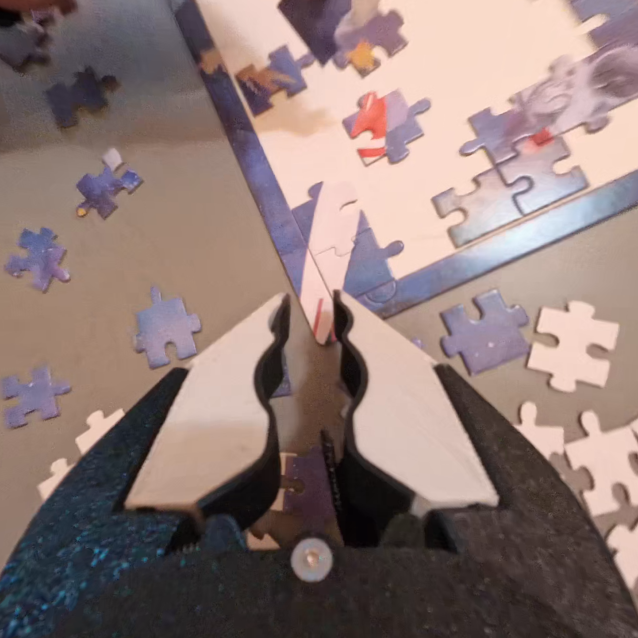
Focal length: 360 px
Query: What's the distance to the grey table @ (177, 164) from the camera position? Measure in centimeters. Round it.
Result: 19
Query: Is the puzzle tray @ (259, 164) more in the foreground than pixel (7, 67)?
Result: yes
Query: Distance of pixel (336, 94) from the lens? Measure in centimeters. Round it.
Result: 18
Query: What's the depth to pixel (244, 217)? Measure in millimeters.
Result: 185
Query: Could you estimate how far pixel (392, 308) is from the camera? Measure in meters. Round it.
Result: 0.17
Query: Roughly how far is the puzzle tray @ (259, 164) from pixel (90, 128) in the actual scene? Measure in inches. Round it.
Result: 4
